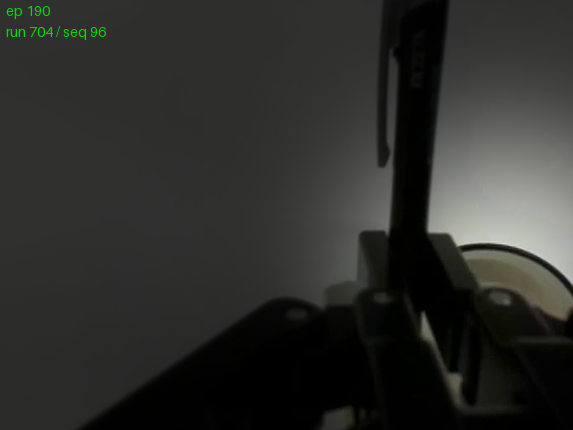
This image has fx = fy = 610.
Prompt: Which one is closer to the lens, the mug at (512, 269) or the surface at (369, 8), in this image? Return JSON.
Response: {"result": "mug at (512, 269)"}

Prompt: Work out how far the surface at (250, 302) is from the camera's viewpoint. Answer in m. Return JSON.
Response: {"result_m": 0.379}

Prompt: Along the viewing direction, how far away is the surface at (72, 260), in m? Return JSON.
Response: {"result_m": 0.392}

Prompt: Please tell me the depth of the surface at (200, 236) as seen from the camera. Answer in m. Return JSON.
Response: {"result_m": 0.382}

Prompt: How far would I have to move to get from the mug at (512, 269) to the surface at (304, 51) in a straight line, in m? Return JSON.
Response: {"result_m": 0.184}

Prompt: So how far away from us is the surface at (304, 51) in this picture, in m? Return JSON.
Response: {"result_m": 0.372}

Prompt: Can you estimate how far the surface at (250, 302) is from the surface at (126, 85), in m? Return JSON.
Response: {"result_m": 0.157}

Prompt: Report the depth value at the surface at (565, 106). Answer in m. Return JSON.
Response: {"result_m": 0.355}

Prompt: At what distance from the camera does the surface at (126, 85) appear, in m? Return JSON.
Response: {"result_m": 0.386}

